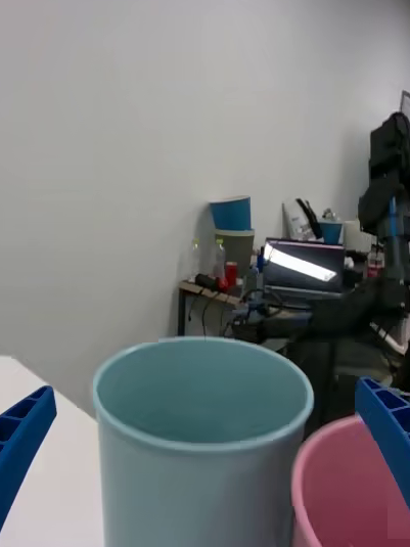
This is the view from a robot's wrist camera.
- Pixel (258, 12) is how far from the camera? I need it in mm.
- 1980 millimetres
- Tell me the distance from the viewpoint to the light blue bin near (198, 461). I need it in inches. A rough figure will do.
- 9 inches
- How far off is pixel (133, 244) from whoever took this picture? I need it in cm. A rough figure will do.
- 166 centimetres
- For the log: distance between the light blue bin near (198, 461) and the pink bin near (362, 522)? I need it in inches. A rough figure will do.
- 5 inches
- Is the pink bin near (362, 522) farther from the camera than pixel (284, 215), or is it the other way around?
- Pixel (284, 215)
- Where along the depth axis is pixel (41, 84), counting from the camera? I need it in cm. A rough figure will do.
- 128 centimetres
